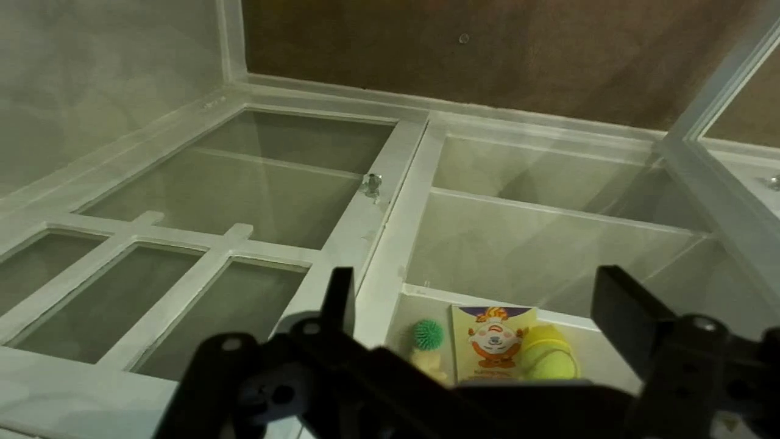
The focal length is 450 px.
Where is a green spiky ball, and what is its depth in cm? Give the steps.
Location: (429, 331)
Edges: (429, 319), (429, 350)
Size in pixels = 350 - 319 = 31 px
Real size ≈ 3.8 cm
Distance from the camera = focal length × real size / size in pixels = 450 × 3.8 / 31 = 55.2 cm
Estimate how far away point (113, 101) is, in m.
0.788
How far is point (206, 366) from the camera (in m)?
0.100
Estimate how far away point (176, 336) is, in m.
0.441
